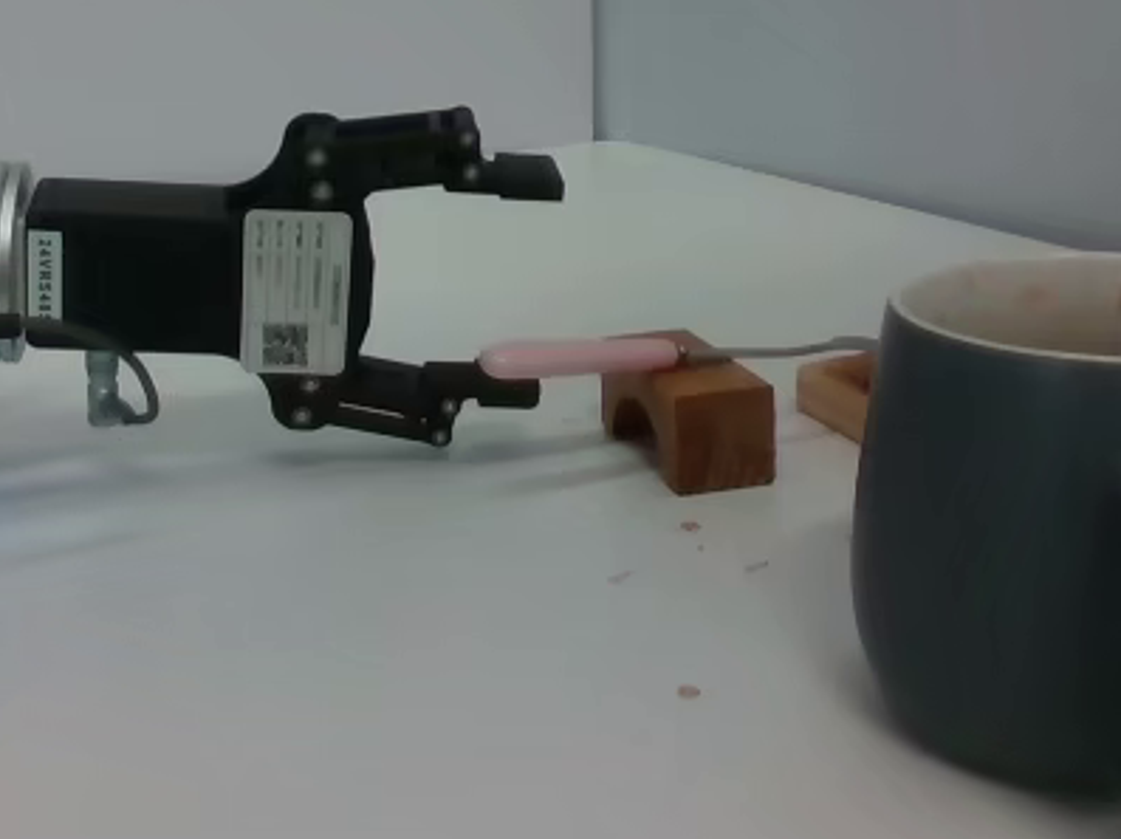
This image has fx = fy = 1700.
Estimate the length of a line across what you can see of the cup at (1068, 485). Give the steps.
Actual size ≈ 11.4 cm
Edge pixels: (1068, 255), (1068, 792)
Size in pixels = 792 − 255 = 537 px
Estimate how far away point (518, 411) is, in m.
0.56
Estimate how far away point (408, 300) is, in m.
0.69
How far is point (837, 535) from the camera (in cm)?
45.0
